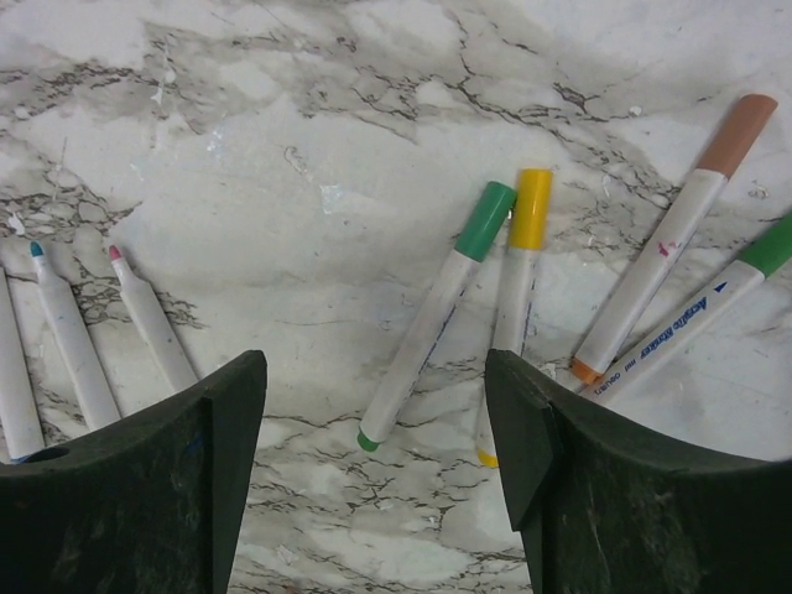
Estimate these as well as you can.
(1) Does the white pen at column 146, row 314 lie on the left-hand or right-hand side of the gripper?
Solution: Left
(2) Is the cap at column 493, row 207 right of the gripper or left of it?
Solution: Right
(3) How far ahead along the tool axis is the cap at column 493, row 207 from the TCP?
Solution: 64 mm
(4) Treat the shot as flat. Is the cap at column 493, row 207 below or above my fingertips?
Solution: Above
